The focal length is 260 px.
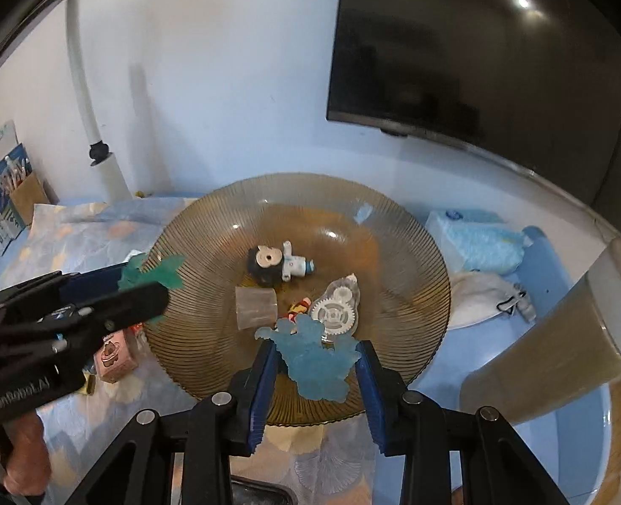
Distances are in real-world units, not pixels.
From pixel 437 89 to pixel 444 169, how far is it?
175mm

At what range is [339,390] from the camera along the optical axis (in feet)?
0.335

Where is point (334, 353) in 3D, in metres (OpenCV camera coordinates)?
(0.010, 0.043, 0.105)

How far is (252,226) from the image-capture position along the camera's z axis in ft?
0.973

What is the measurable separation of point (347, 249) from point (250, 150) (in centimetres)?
19.8

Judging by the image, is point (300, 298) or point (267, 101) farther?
point (267, 101)

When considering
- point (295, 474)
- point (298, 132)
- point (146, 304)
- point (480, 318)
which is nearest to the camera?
point (146, 304)

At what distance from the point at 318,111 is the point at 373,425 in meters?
0.329

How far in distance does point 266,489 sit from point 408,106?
0.325 m

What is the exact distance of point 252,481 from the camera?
13.4cm

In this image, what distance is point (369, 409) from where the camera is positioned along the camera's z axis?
0.079 metres

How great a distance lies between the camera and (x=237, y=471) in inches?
5.58

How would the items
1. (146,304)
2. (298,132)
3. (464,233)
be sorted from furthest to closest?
(298,132)
(464,233)
(146,304)

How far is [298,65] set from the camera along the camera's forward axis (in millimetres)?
257

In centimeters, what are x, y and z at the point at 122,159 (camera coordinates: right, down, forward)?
(-33.3, -17.7, 35.6)

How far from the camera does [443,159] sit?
0.313 metres

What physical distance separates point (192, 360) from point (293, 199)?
209 mm

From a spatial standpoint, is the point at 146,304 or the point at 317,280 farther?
the point at 317,280

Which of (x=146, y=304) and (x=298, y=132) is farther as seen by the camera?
(x=298, y=132)

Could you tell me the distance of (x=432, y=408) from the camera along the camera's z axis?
6.3 cm

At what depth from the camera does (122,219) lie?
1.048ft

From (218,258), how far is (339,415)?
20.5 cm

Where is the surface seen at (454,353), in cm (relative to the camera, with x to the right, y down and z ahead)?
(15.2, 10.2, 22.9)
